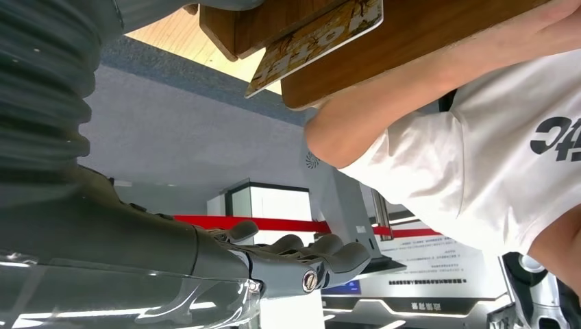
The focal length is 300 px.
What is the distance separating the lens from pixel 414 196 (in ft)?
1.748

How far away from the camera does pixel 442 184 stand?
521 millimetres

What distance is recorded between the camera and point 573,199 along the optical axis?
0.513 m

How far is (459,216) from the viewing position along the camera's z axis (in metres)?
0.523

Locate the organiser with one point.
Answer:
(411, 31)

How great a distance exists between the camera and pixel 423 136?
50.0 centimetres

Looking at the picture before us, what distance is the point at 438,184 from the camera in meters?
0.522

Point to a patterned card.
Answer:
(316, 42)

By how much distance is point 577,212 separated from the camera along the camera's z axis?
1.661 feet

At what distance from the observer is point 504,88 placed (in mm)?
507
